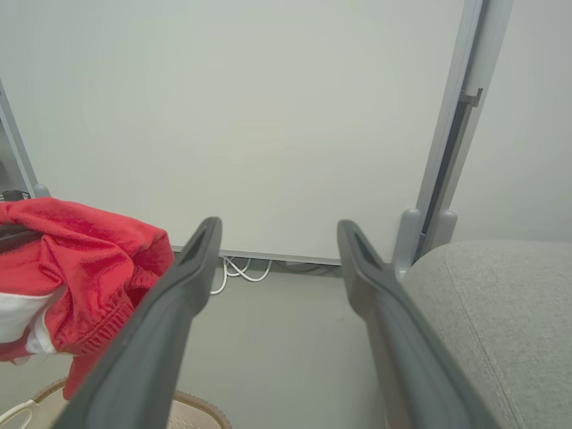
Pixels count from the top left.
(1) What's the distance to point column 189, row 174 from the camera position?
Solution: 68.8 cm
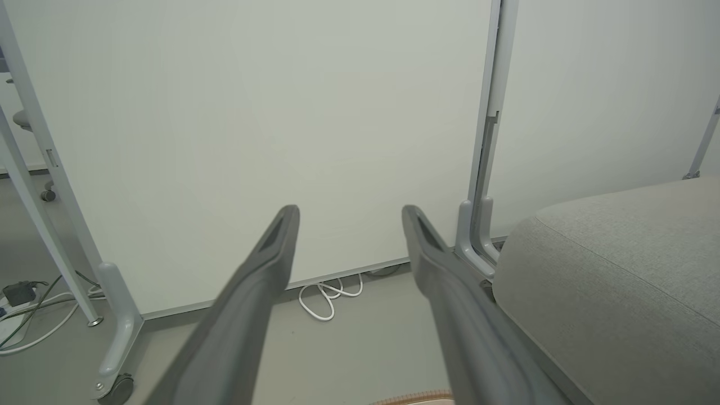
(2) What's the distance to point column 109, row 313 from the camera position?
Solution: 78.1 cm
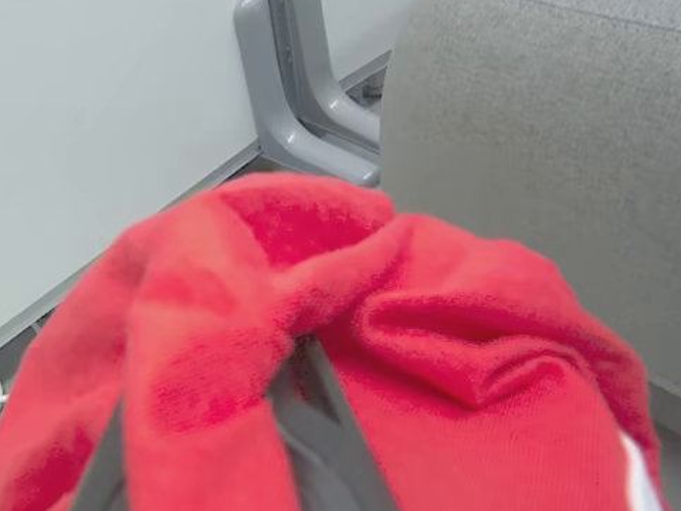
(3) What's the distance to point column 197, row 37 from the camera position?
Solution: 67.0 cm
